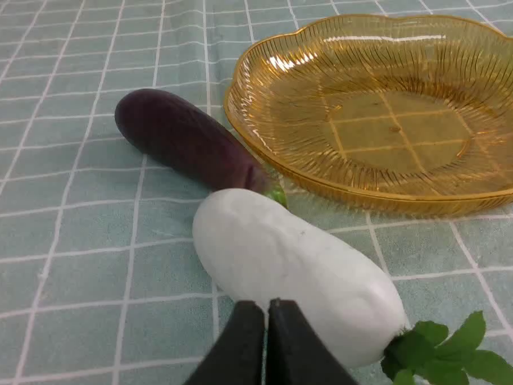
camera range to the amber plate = 0.403 meters
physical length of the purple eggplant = 0.133 meters
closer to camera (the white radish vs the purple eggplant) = the white radish
